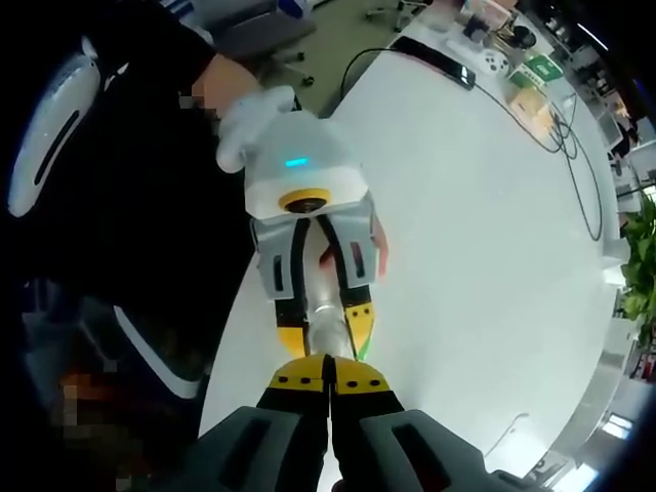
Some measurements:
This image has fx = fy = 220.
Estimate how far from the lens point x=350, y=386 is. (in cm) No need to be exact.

~8 cm

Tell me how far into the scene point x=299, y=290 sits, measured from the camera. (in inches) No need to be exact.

~6 in

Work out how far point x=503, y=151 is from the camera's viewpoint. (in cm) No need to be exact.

~25 cm

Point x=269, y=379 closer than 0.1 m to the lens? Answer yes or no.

no

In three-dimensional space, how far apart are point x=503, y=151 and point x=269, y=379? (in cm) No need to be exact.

~48 cm

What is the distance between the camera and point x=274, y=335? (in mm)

~224 mm

